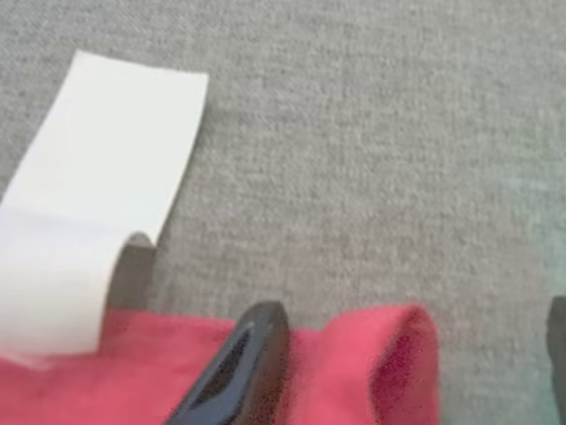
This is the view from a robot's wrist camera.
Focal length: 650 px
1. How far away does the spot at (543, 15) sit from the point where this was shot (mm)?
141 mm
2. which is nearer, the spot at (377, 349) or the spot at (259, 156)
the spot at (377, 349)
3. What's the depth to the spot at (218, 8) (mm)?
140 mm
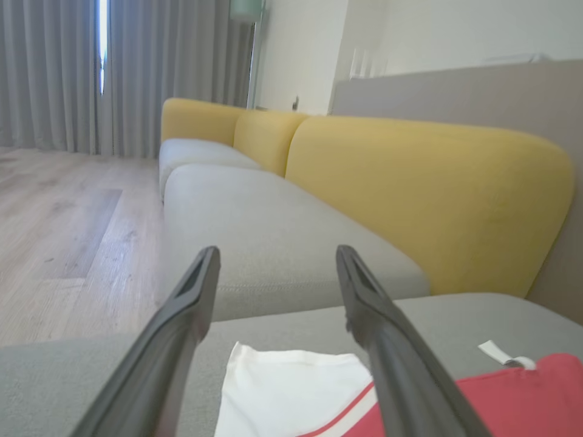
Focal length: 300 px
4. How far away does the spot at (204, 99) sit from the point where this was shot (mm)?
3234 mm
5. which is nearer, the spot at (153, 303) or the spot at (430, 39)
the spot at (153, 303)
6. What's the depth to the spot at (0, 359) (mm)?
249 mm
